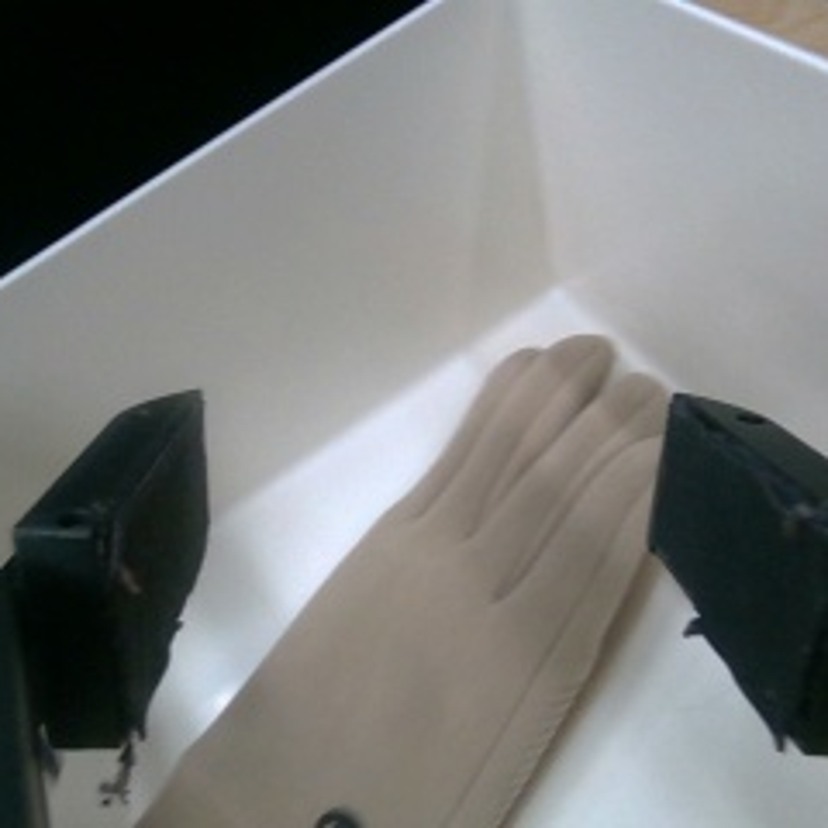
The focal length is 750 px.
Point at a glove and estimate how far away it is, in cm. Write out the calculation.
Pixel: (391, 719)
Edge pixels: (346, 560), (556, 729)
Apparent size = √((556 − 346)² + (729 − 560)²) = 270 px
True size ≈ 8.3 cm
Distance from the camera = focal length × true size / apparent size = 750 × 8.3 / 270 = 23.1 cm
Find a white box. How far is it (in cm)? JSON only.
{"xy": [560, 167], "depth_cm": 25.0}
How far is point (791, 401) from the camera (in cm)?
21.8
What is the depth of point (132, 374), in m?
0.24
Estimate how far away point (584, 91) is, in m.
0.22
